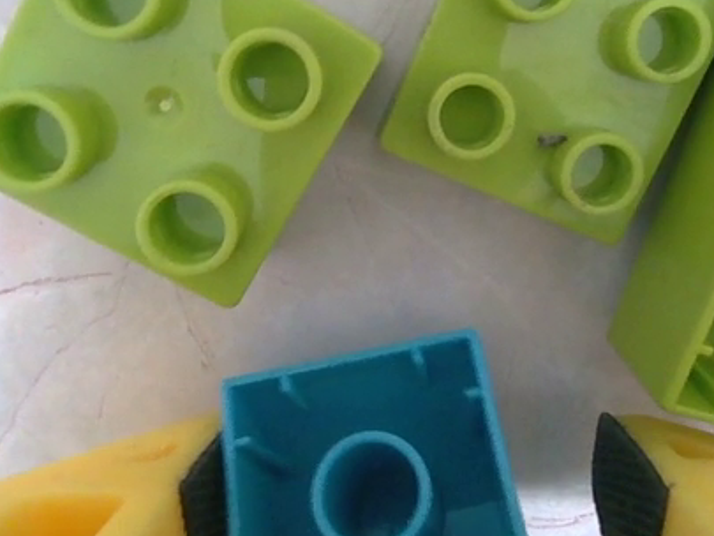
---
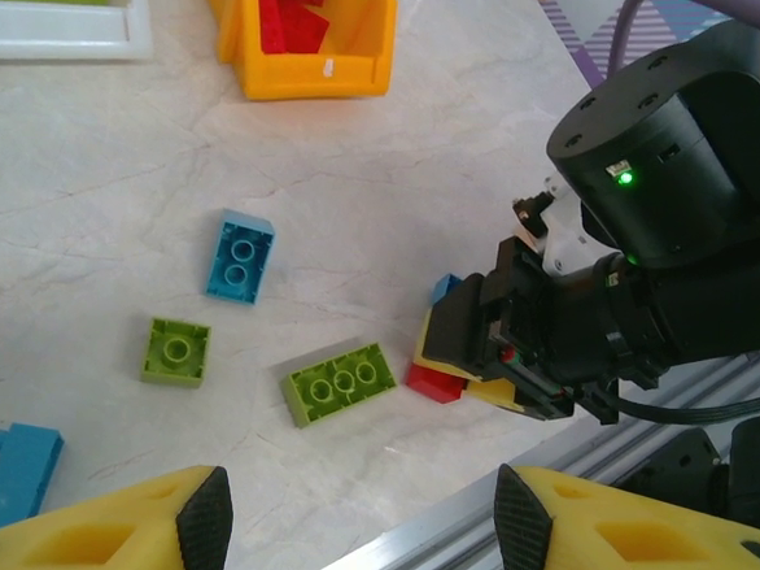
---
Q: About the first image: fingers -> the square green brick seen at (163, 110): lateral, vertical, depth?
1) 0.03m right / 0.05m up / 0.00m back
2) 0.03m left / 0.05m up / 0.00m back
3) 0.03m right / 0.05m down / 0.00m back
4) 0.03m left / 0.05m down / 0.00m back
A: 2) 0.03m left / 0.05m up / 0.00m back
